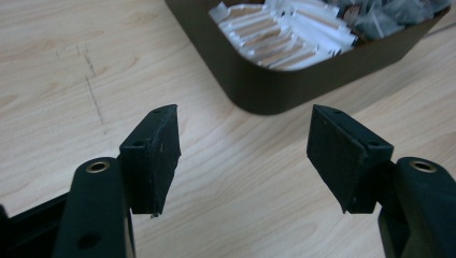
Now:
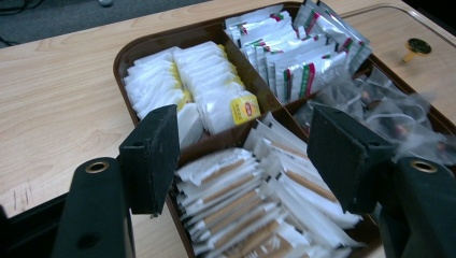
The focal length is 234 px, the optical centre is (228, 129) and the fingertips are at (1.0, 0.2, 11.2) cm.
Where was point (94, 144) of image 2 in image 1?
[135, 20]
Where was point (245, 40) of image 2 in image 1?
out of view
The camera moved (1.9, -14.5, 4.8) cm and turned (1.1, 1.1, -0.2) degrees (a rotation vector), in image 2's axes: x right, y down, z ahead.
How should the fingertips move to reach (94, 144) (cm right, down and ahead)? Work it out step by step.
In image 1: (135, 20)
Lens distortion: small
Corrected for the turn = (135, 20) rotated by (-1.1, -1.1, 0.2) degrees = (131, 24)
Parallax in y = 24 - 144 = -120 px
Pixels from centre = 24 - 129 = -105 px
Depth = (focal length * move down - pixels from centre * move ahead) / parallax = (234 * (-14.5) - (-105) * 4.8) / (-120) = (-3393 - (-504)) / (-120) = -2889 / (-120) = 24.1 cm
Right of the camera = (x - centre x) * depth / focal length = (94 - 228) * 24.1 / 234 = -13.8 cm
Down from the camera = (y - centre y) * depth / focal length = (144 - 129) * 24.1 / 234 = 1.5 cm
From the fingertips = (right, down, depth) - fingertips = (-13.8, 1.5, 24.1) - (1.0, 0.2, 11.2) = (-14.8, 1.3, 12.9) cm
Is that point where the fingertips would close? no
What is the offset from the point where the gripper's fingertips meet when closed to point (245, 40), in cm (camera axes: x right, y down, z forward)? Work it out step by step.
In image 1: out of view, so can't triangulate
Estimated depth ≈ 25.6 cm
Right of the camera = (x - centre x) * depth / focal length = (245 - 228) * 25.6 / 234 = 1.9 cm
Down from the camera = (y - centre y) * depth / focal length = (40 - 129) * 25.6 / 234 = -9.7 cm
From the fingertips = (right, down, depth) - fingertips = (1.9, -9.7, 25.6) - (1.0, 0.2, 11.2) = (0.9, -9.9, 14.4) cm
Is that point where the fingertips would close? no
